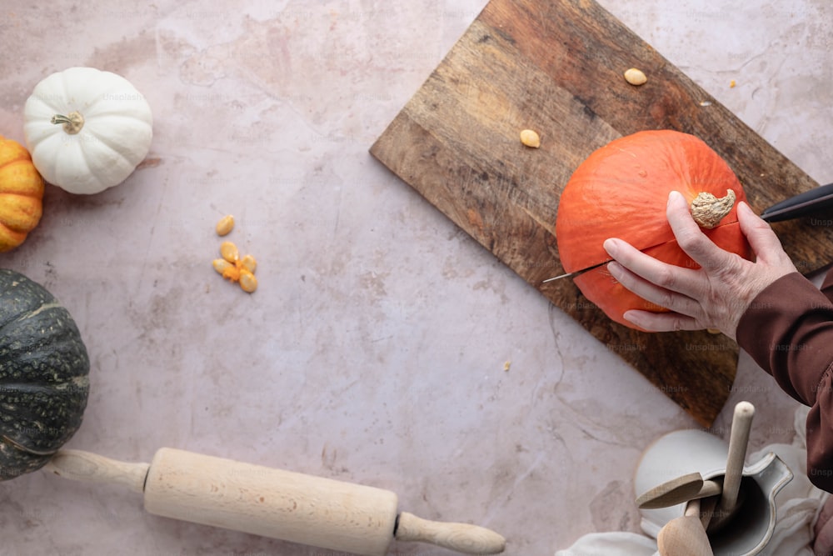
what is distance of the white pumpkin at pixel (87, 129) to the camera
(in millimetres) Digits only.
861

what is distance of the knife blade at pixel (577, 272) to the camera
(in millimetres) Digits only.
840

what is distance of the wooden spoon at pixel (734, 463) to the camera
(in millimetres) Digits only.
764

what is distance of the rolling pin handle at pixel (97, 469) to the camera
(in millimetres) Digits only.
869

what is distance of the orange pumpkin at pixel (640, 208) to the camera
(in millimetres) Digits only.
781

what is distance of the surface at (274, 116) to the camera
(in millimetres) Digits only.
930

